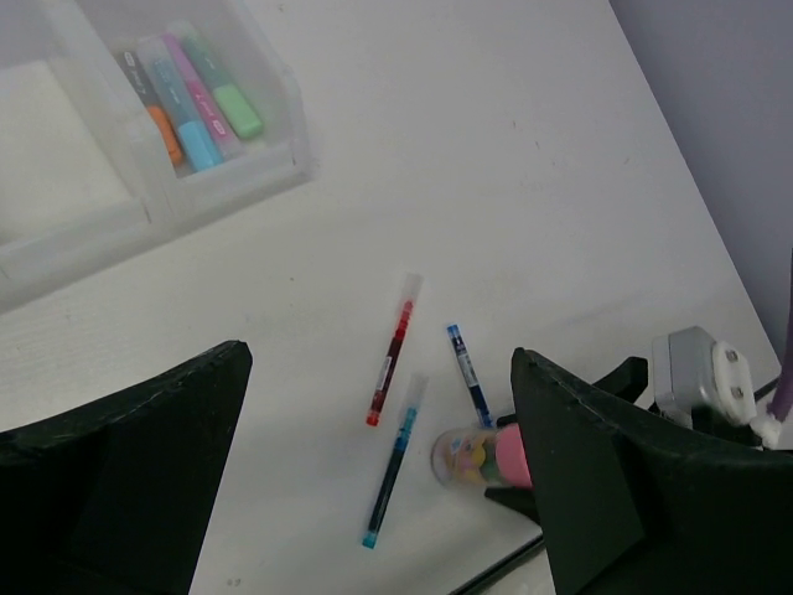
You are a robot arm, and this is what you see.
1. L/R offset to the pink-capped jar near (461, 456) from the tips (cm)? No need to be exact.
Probably 5 cm to the right.
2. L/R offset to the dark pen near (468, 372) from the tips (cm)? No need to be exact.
Probably 7 cm to the right.
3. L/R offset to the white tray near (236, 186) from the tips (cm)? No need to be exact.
Probably 12 cm to the left.
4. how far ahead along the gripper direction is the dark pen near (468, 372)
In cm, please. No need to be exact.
Something like 15 cm.
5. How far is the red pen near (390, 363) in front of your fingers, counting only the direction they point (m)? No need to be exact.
Approx. 0.14 m.
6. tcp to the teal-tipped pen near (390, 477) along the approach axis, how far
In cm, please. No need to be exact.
5 cm more.
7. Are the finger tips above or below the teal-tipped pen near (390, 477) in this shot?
In the shot, the finger tips are above the teal-tipped pen near (390, 477).
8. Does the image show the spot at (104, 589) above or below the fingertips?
In the image, the spot at (104, 589) is below the fingertips.
